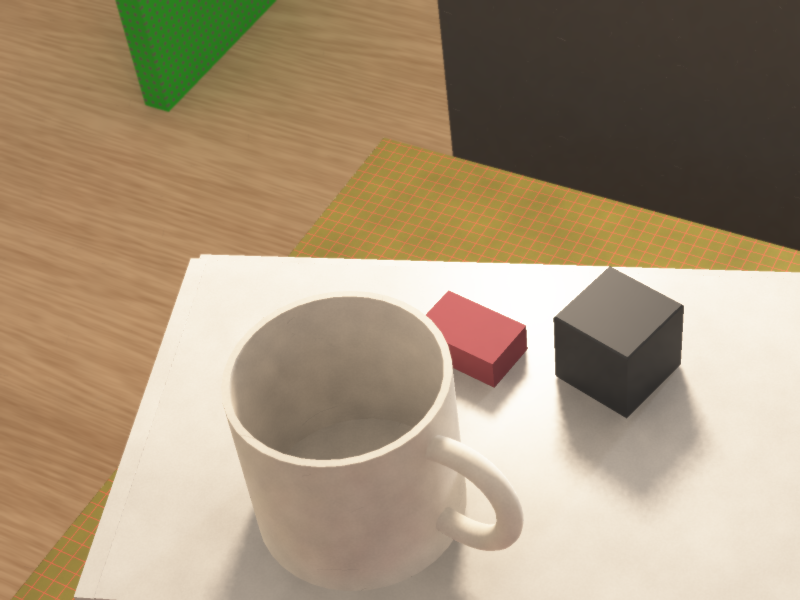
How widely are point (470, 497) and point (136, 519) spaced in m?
0.138

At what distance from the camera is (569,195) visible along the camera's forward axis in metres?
1.434

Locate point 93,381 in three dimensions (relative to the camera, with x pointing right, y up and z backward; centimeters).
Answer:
(-52.1, -13.9, -247.2)

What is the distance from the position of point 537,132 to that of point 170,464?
1.075m

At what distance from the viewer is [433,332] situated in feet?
1.805

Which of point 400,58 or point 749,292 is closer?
point 749,292

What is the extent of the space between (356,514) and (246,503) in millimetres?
85

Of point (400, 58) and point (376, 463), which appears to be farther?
point (400, 58)

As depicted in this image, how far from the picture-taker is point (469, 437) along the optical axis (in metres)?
0.614

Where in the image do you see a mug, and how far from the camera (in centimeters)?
[352, 406], 61.6 centimeters

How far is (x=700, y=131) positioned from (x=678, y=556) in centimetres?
101.3

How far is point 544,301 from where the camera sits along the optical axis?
2.181 feet

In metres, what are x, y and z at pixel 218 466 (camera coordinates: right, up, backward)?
(-0.077, -0.071, -0.617)

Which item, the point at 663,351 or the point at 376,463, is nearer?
the point at 376,463

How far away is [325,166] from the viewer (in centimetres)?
280.3

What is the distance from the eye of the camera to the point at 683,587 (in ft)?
1.815

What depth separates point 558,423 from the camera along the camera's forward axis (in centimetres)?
61.5

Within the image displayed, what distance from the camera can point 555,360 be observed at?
624mm
